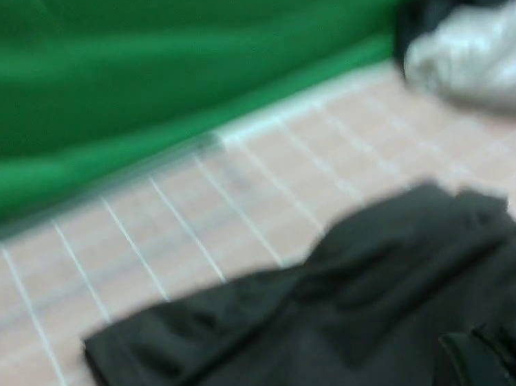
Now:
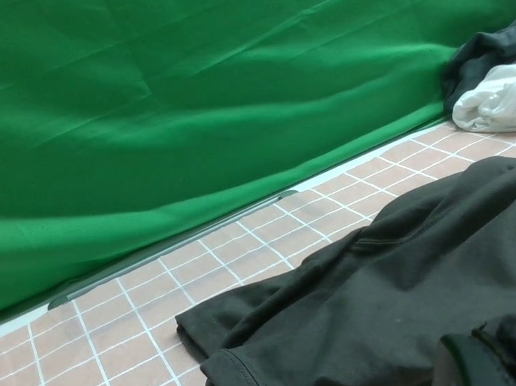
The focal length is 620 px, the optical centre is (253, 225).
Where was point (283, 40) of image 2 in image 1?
out of view
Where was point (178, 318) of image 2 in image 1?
[86, 341]
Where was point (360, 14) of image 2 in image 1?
out of view
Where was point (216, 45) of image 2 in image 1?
out of view
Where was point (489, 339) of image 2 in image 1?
on the gripper
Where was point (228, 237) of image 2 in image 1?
[143, 208]
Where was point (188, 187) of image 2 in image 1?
[94, 134]
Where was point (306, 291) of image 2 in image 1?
[242, 347]
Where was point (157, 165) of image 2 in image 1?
[55, 110]
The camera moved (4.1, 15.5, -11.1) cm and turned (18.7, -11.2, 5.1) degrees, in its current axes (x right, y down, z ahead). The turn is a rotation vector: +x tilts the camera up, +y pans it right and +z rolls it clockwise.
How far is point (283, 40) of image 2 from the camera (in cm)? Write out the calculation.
Match in image 1: out of view, so can't triangulate
Depth by eye ≈ 68.1 cm
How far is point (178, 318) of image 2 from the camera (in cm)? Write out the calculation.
Match in image 1: (86, 341)
Lens distortion: small
With the camera's turn undone = (86, 341) rotated by (-18.7, 11.2, -5.1) degrees = (220, 576)
Disparity in y = 576 − 318 = 258 px
Pixels from centre = 576 − 225 = 351 px
Depth = (focal length × move down − pixels from centre × move ahead) / disparity = (620 × 15.5 − 351 × (-11.1)) / 258 = (9610 − (-3896.1)) / 258 = 13506.1 / 258 = 52.3 cm
